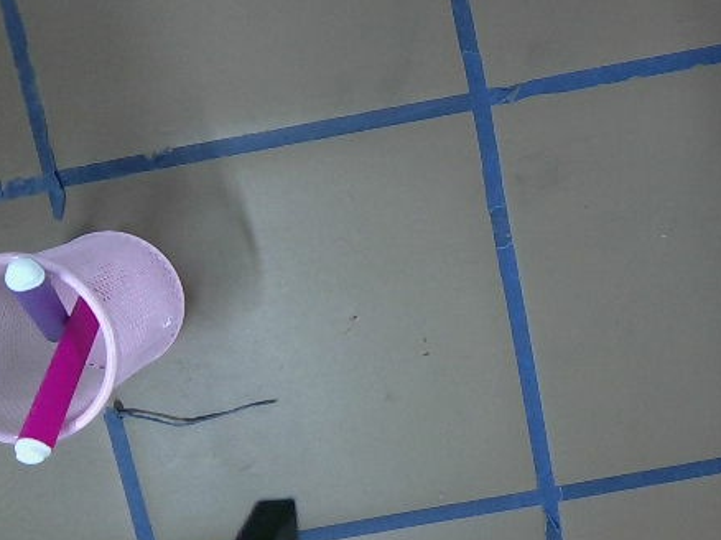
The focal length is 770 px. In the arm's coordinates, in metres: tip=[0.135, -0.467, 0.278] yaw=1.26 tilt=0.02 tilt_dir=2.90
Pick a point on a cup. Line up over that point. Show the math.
Cup: at (145, 313)
Going straight down, the gripper lands at: (492, 293)
Gap right in the image ≈ -0.181 m
Gap up in the image ≈ 0.002 m
Image right, in the arm's axes = (cos(yaw), sin(yaw)) = (cos(1.26), sin(1.26)) = (0.306, 0.952)
Image up, in the arm's axes = (-sin(yaw), cos(yaw)) = (-0.952, 0.306)
Move = gap right * image right + gap up * image up = -0.181 * (0.306, 0.952) + 0.002 * (-0.952, 0.306) = (-0.057, -0.172) m
New position = tip + move = (0.135, -0.467) + (-0.057, -0.172) = (0.078, -0.639) m
Distance to move = sqrt((-0.057)^2 + (-0.172)^2) = 0.181 m
Lined up before the move (within 0.02 m)? 0.181 >= 0.02, so no
